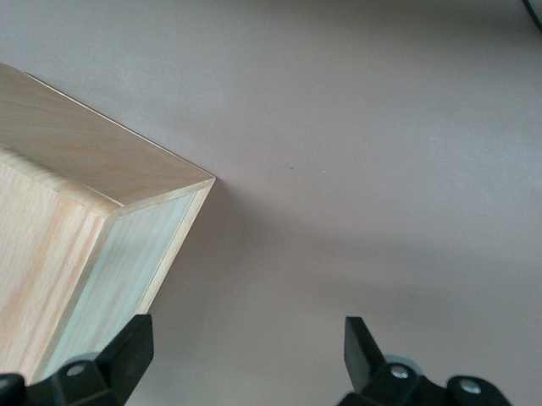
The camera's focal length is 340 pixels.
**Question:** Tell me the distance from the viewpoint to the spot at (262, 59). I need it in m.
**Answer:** The camera is 0.479 metres from the spot at (262, 59).

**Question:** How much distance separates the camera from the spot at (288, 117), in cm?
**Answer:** 49.1 centimetres.

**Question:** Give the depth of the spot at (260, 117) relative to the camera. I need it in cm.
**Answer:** It's 49.4 centimetres away.

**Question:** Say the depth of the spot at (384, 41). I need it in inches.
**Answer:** Looks like 18.4 inches.

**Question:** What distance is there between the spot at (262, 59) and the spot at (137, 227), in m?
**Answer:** Best guess: 0.300 metres.

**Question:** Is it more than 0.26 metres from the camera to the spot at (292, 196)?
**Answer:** Yes.

